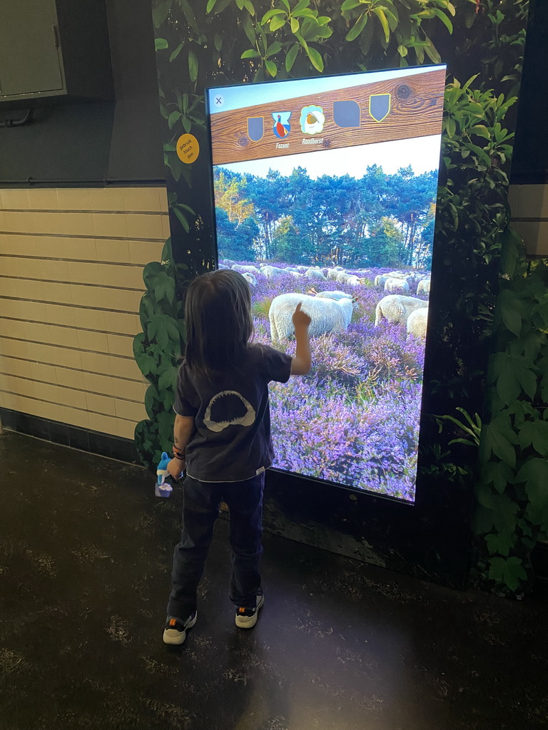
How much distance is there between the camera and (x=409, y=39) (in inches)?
60.3

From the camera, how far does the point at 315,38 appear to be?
166 cm

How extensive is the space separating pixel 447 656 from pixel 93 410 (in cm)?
217

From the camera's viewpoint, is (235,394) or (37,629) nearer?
(235,394)

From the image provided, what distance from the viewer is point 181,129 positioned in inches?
78.5

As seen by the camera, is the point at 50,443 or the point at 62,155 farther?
the point at 50,443

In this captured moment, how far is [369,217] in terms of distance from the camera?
1775 millimetres

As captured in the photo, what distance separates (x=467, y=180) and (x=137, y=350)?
1.69 m

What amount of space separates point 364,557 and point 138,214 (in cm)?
182

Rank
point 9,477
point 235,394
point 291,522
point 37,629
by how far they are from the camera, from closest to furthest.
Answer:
point 235,394 → point 37,629 → point 291,522 → point 9,477

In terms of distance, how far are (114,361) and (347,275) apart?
1.50m

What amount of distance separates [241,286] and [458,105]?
805 mm

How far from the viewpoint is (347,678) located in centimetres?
164

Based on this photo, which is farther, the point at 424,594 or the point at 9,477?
the point at 9,477

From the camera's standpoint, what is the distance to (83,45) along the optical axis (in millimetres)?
2197

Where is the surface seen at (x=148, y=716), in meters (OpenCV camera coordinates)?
(-0.36, 1.01, 1.52)

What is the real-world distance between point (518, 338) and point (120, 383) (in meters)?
2.00

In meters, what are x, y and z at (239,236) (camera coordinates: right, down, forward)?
(-0.13, -0.50, 2.05)

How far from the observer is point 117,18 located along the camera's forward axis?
227 centimetres

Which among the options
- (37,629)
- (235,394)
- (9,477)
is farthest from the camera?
(9,477)

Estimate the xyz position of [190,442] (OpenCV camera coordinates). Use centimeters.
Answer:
(-26, 24, 167)

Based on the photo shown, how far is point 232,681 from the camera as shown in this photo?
1.63 meters

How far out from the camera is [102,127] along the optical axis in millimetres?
2445
